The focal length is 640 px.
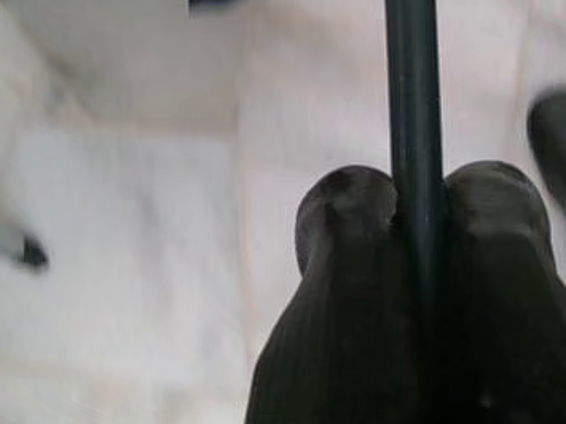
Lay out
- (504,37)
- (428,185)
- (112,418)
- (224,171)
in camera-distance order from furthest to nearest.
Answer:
1. (112,418)
2. (224,171)
3. (504,37)
4. (428,185)

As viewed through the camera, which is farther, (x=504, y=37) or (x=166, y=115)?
(x=166, y=115)

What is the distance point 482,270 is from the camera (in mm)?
69

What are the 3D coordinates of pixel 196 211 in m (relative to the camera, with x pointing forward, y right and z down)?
(0.695, -0.088, -0.001)

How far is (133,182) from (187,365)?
0.686 ft

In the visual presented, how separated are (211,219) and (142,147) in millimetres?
108

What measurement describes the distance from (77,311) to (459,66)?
0.507m

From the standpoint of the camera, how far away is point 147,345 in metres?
0.744

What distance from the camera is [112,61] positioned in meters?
0.701

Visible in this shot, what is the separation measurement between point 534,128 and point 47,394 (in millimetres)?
651

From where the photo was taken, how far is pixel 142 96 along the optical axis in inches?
27.39

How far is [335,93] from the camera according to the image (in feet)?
2.051

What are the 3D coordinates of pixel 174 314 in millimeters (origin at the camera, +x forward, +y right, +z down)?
(726, -115, 112)

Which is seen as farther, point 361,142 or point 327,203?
point 361,142

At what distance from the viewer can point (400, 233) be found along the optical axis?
76 millimetres

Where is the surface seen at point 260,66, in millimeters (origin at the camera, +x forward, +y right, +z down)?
(646, -21, -147)

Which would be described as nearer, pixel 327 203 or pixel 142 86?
pixel 327 203

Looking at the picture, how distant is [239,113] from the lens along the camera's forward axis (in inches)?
26.06

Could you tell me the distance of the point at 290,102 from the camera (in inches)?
25.27

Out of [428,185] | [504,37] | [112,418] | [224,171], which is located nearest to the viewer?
[428,185]

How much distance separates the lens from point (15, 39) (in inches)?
29.21

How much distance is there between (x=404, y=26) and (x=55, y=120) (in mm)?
716
